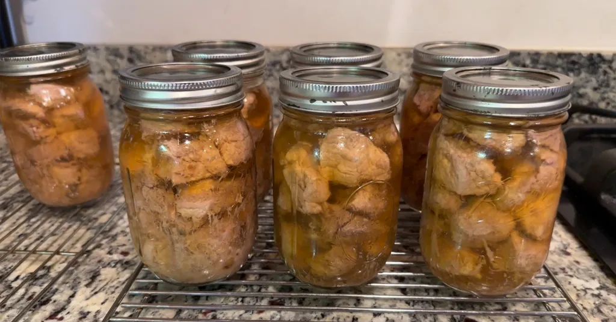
What depth would a depth sensor at the camera report for the silver metal lid near (x=507, y=91)? -> I'd estimate 322 mm.
The glass jar neck near (x=503, y=119) is how far from the camera? -> Somewhere near 332 mm.
In three-dimensional space, how far apart are the silver metal lid near (x=507, y=91) and the glass jar neck near (x=503, y=119)? -> Looks like 18 mm.
